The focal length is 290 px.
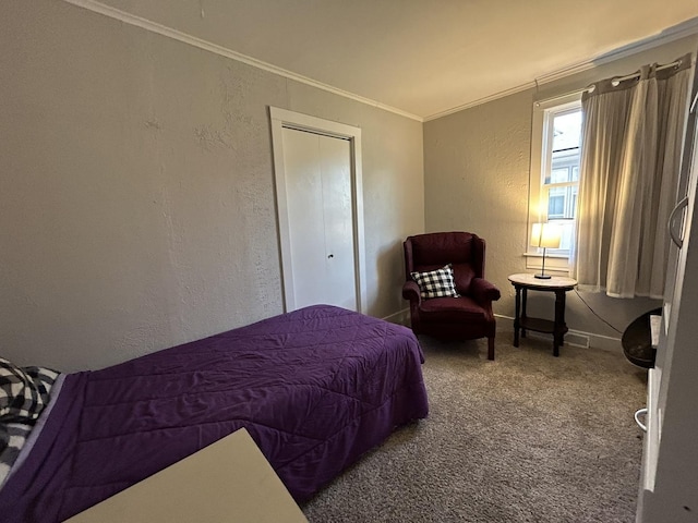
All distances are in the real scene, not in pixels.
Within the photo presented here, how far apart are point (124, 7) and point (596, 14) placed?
277 centimetres

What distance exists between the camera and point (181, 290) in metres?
1.95

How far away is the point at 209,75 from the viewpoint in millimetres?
1988

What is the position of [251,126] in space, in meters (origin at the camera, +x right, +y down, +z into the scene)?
(-0.73, -1.01, 2.20)

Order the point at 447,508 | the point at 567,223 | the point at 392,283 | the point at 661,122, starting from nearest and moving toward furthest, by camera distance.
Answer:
the point at 447,508 → the point at 661,122 → the point at 567,223 → the point at 392,283

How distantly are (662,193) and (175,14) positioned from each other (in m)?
3.40

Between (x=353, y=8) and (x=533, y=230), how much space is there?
2.27 m

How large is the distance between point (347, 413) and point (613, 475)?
1293 millimetres

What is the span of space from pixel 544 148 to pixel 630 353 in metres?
1.91

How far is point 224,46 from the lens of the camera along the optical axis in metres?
2.00

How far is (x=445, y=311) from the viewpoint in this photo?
2.56m

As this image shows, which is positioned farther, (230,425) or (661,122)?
(661,122)

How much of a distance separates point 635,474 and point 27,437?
2523 millimetres

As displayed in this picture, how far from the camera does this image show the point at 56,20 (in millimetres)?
1468

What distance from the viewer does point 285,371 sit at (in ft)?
4.80

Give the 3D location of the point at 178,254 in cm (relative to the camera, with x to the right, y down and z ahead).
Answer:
(-111, -5, 192)

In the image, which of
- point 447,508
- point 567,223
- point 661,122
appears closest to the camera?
point 447,508

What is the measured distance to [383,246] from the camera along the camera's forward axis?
335cm

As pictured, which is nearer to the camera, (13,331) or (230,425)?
(230,425)

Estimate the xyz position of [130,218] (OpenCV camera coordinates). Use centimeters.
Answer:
(-128, -25, 172)

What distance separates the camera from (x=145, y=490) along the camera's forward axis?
0.66 metres

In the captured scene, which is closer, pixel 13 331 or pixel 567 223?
pixel 13 331

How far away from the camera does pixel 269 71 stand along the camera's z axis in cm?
227
